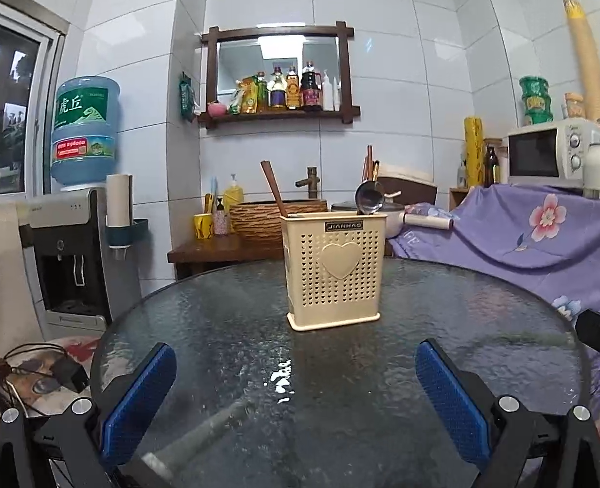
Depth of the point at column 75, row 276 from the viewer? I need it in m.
It's roughly 0.796 m from the lens.

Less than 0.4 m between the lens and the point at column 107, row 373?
Yes.

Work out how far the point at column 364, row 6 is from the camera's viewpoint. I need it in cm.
I'd estimate 125.2 cm.

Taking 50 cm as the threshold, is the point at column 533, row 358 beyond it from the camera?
No.

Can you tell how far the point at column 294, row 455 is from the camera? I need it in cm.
18.9 cm or so.

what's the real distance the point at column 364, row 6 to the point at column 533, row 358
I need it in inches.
Roughly 69.8 in.

